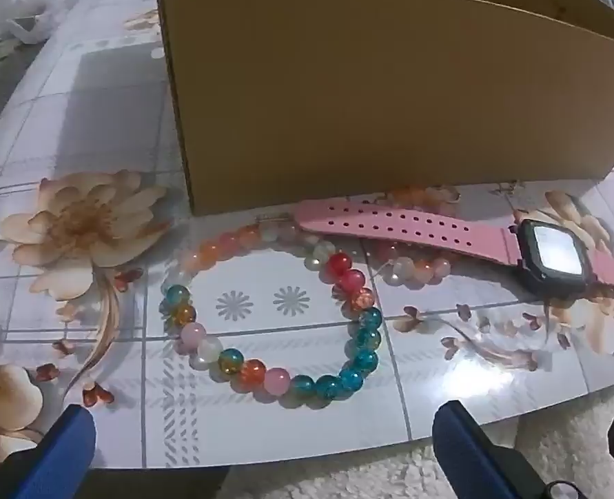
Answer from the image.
What's the distance to the floral board near 69,129 from the camera position, in millimeters? Just the number. -> 232
Given 310 mm, is the open cardboard box near 400,81 nearer the camera than that? Reply YES or NO. -> YES
Give an estimate of the distance between the floral board near 69,129 and point 433,45. Answer in millimeters. Just the number. -> 216
Point 438,274 and point 274,442: which is further from the camera? -> point 438,274
Please determine how far apart the open cardboard box near 400,81 and the pink-strapped watch near 476,247 are. Answer in millimeters. Just the number. -> 84
Distance of the pink-strapped watch near 476,247 from the lens, in millimeters? Just the number. -> 191
which of point 433,45 and point 115,245 does the camera see from farther away -> point 115,245
